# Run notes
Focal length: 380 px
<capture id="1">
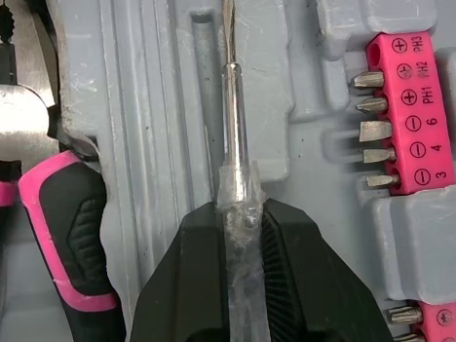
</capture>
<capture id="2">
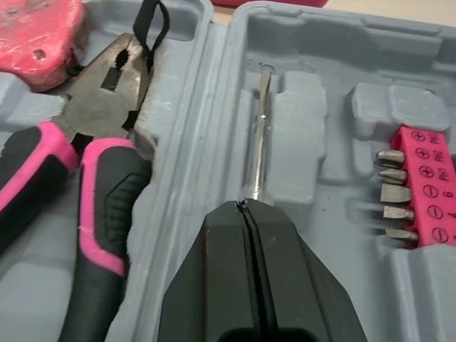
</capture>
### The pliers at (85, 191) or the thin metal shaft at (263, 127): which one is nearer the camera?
the pliers

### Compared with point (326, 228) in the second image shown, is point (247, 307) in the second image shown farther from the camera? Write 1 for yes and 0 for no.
0

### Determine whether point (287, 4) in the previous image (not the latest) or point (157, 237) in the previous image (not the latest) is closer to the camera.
point (157, 237) in the previous image (not the latest)

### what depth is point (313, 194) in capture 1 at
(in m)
approx. 0.114 m

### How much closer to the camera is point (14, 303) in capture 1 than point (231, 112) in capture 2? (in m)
0.032 m

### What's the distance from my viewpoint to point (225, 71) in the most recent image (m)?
approx. 0.146 m

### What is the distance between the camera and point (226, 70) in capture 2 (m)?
approx. 0.146 m

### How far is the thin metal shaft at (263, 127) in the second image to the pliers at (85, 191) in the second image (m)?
approx. 0.064 m

